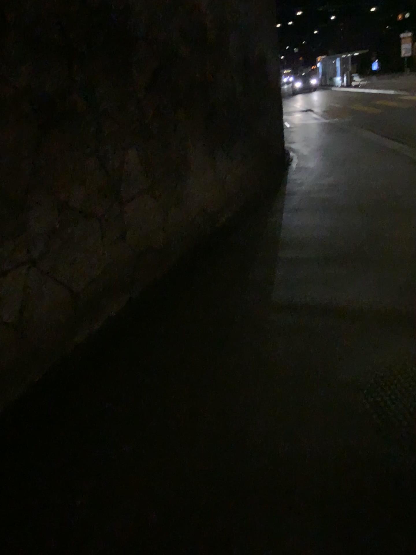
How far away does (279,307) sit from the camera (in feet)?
10.4

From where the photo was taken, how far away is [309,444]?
1.96m

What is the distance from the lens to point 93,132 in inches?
119

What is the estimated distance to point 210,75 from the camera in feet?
15.3

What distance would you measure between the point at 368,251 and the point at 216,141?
2.03m

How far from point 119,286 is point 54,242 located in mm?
745

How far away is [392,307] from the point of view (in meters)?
2.98

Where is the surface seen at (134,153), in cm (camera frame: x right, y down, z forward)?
(-55, -89, 348)

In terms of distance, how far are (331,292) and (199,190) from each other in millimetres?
1903

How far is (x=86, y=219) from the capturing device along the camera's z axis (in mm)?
3008

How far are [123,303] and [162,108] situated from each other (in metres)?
1.70

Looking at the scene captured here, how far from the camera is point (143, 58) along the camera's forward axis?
354cm

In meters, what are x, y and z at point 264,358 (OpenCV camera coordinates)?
(0.32, 0.49, 2.61)

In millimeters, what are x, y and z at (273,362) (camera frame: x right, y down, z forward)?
(366, 503, 2557)

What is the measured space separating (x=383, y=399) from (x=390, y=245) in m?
2.17

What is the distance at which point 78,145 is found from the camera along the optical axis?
9.49ft

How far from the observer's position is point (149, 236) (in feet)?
12.2

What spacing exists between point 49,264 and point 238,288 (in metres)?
1.43
